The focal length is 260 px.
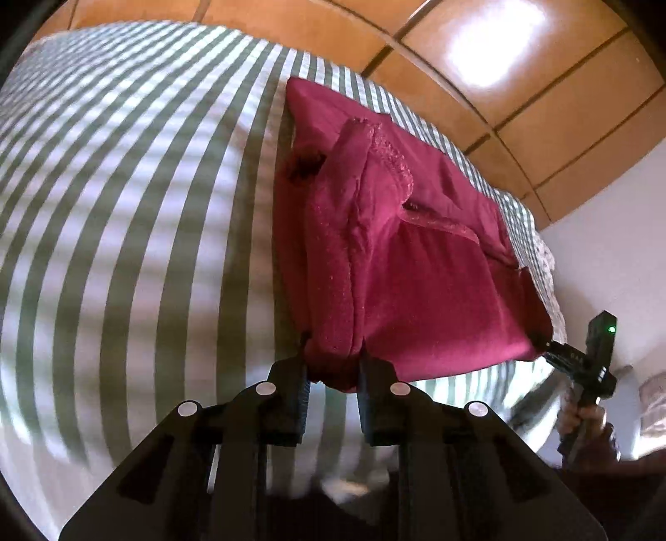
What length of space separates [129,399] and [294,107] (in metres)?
0.290

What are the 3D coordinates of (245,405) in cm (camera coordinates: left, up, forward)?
(2.6, -3.7, 6.8)

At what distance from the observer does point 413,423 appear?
0.063m

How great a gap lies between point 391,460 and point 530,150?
0.954 meters

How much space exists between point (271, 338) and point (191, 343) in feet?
0.147

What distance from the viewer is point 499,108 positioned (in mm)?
485

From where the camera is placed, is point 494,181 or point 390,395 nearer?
point 390,395

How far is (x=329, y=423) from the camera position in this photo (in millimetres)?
136

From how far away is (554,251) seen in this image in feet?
3.203

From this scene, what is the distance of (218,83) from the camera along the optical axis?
0.208 metres

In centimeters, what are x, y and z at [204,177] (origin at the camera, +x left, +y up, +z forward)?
(9.2, 7.3, 15.6)

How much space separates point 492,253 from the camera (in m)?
0.352

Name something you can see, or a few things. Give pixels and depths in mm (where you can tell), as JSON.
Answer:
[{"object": "green-and-white checked bed cover", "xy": [125, 208], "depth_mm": 115}, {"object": "dark red garment", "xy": [399, 258]}, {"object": "white wall", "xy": [603, 250]}]

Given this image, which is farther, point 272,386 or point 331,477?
point 331,477

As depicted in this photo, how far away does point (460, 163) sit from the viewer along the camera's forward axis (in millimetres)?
532

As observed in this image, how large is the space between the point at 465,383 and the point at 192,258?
260mm

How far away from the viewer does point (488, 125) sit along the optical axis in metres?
0.547

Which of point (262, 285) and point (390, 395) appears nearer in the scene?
point (390, 395)
